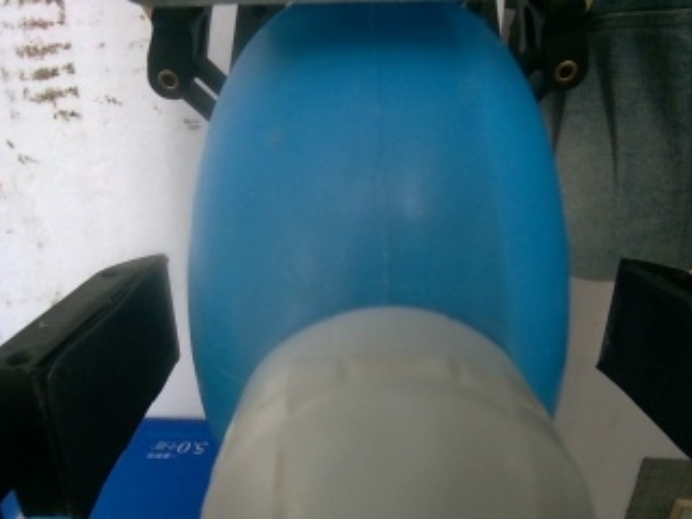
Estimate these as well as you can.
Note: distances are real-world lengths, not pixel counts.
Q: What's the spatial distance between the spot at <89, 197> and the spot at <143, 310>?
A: 21.9 cm
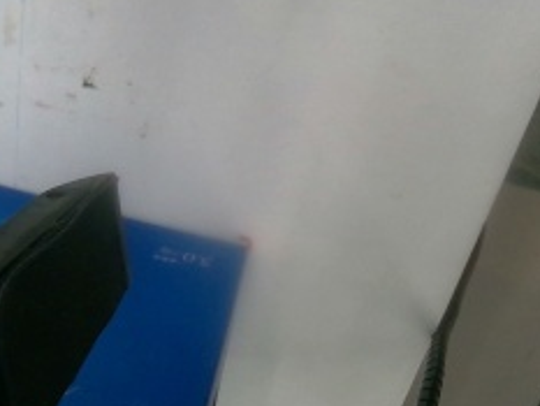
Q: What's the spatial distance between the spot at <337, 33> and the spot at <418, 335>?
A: 21.7 cm
